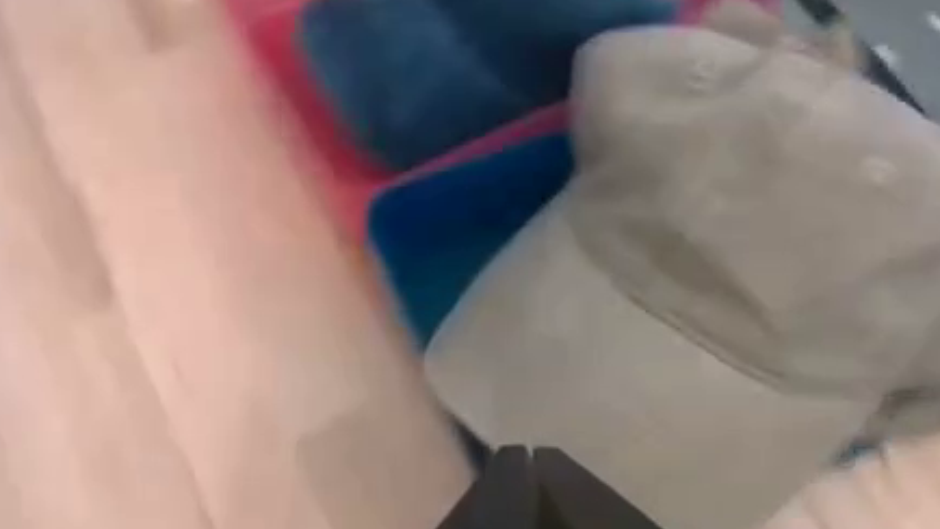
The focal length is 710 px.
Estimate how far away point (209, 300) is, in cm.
35.3
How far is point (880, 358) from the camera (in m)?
0.24
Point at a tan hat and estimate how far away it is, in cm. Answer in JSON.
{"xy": [743, 289], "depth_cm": 22.5}
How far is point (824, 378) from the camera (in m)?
0.24
